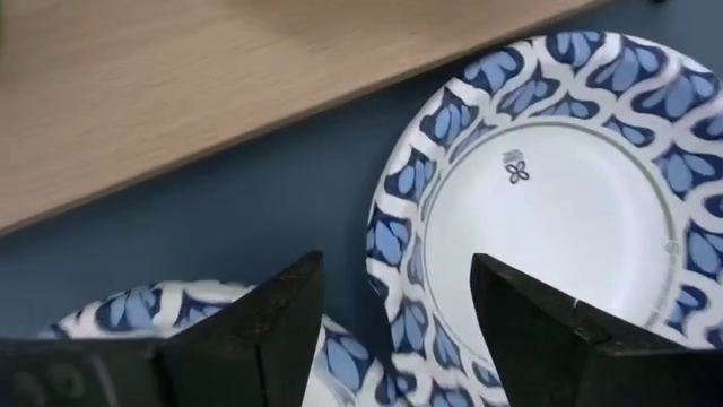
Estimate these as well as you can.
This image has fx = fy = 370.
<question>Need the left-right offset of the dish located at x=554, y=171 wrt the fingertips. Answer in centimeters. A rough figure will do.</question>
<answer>8 centimeters to the right to line up with the dish located at x=554, y=171.</answer>
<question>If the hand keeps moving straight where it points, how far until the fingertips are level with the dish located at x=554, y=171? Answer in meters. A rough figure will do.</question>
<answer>0.07 meters or so.</answer>
